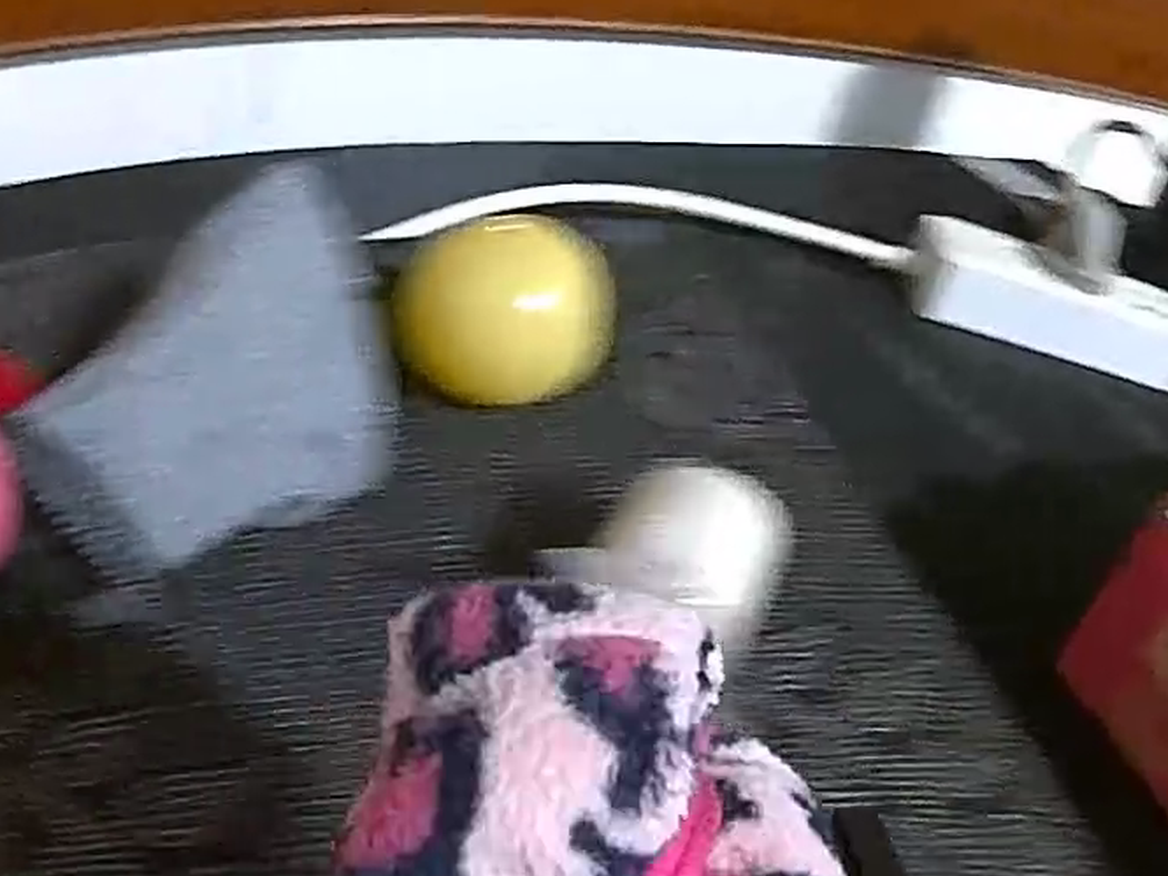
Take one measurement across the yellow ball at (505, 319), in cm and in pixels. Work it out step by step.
Physical span ≈ 5.2 cm
Edge pixels: (492, 218), (516, 405)
Span in pixels = √((516 - 492)² + (405 - 218)²) = 189 px
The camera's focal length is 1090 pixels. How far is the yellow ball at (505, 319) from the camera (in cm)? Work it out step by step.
Distance = focal length × physical span / span in pixels = 1090 × 5.2 / 189 = 30.0 cm
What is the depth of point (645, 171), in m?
0.463
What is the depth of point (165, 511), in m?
0.207
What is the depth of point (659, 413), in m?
0.326
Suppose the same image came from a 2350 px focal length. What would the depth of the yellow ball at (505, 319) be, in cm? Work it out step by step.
Distance = focal length × physical span / span in pixels = 2350 × 5.2 / 189 = 64.7 cm
